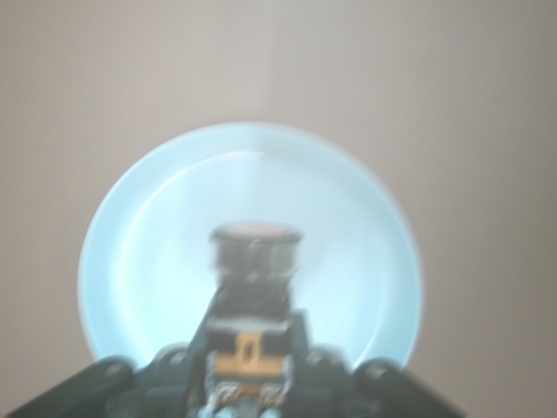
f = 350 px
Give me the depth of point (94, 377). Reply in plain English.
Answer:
I'd estimate 10.5 centimetres.
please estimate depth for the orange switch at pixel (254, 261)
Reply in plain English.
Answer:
Somewhere near 12.0 centimetres.
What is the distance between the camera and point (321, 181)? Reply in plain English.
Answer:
19.0 centimetres from the camera.
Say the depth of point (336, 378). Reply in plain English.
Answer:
Maybe 11.1 centimetres.
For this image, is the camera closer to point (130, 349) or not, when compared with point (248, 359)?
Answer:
Nope.
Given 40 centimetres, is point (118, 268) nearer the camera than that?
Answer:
Yep.
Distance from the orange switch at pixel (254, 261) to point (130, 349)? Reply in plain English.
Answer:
13.3 centimetres or so.
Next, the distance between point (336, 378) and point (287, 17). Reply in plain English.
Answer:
About 17.7 centimetres, straight-line.
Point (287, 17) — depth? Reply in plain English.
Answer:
Its depth is about 19.0 centimetres.
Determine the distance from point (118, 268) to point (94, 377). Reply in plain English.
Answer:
Around 10.3 centimetres.
